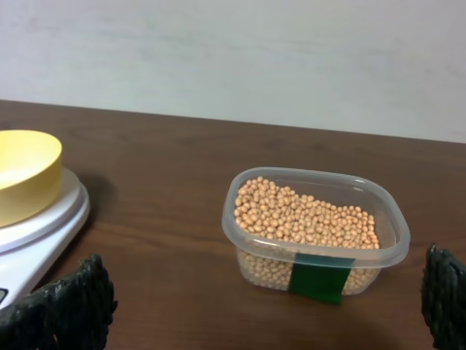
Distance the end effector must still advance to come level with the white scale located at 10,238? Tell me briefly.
About 0.147 m along the axis.
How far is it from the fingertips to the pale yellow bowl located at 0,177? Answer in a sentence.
The gap is 0.354 m.
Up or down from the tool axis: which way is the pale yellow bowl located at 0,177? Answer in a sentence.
Move down.
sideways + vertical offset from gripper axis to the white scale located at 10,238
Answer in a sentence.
It's 0.214 m left and 0.091 m down in the gripper's frame.
